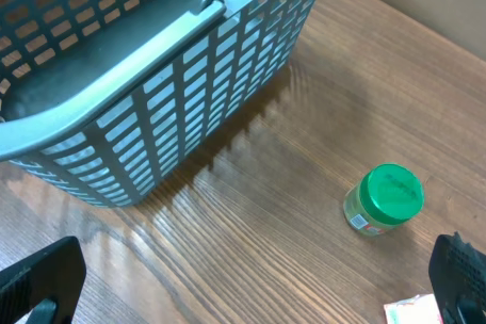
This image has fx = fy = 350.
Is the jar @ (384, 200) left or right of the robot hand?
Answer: right
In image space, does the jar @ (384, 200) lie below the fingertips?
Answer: no
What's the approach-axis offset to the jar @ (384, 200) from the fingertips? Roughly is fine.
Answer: 23 centimeters
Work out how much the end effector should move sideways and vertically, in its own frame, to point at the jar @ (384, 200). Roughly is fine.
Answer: right by 14 centimeters / down by 16 centimeters
